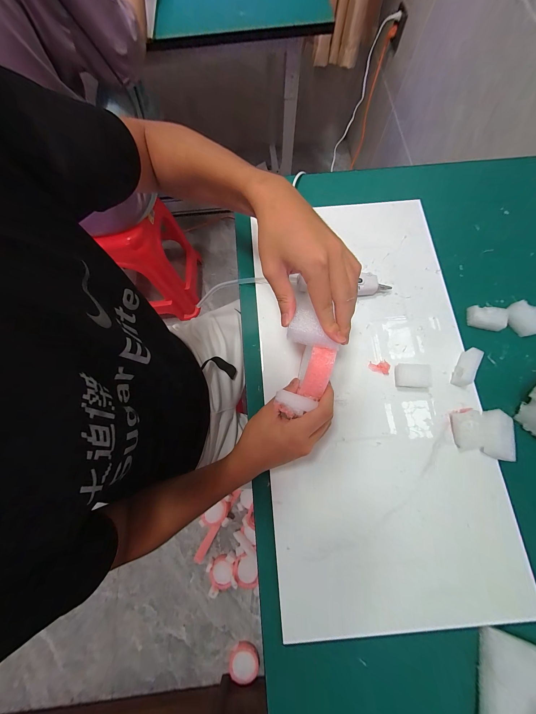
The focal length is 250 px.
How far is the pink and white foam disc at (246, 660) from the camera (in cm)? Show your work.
Edges: (244, 640), (244, 685)
Actual span ≈ 16.3 cm
Span in the image = 685 - 640 = 45 px
Depth = focal length · actual span / span in the image = 250 · 16.3 / 45 = 90.6 cm
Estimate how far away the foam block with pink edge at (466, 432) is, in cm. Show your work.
Edges: (466, 409), (466, 451)
Actual span ≈ 5.5 cm
Span in the image = 451 - 409 = 42 px
Depth = focal length · actual span / span in the image = 250 · 5.5 / 42 = 32.7 cm
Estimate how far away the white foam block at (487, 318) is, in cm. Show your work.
Edges: (466, 316), (508, 320)
Actual span ≈ 6.4 cm
Span in the image = √((508 - 466)² + (320 - 316)²) = 42 px
Depth = focal length · actual span / span in the image = 250 · 6.4 / 42 = 38.1 cm
